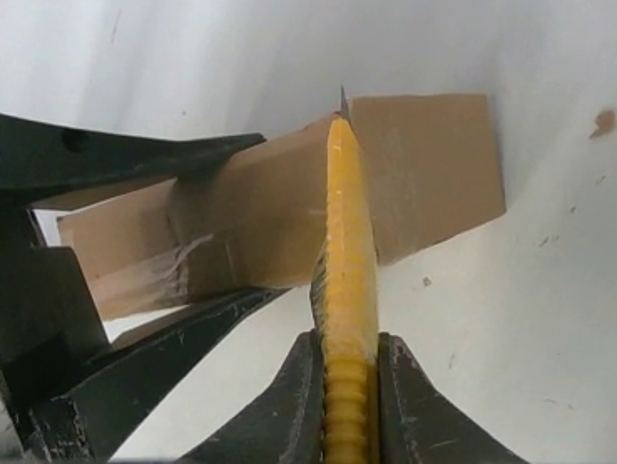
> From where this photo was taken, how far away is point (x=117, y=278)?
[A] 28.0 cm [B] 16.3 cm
[A] 28.0 cm
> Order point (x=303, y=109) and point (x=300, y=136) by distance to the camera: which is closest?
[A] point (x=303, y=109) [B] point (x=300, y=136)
[B] point (x=300, y=136)
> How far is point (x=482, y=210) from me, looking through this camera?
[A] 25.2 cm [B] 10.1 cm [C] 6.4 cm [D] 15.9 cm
[A] 25.2 cm
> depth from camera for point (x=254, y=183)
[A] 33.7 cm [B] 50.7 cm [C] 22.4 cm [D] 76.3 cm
[C] 22.4 cm
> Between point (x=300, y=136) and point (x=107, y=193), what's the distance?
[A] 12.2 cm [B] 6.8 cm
[B] 6.8 cm
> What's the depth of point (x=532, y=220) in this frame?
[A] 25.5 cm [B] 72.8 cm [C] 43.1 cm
[A] 25.5 cm
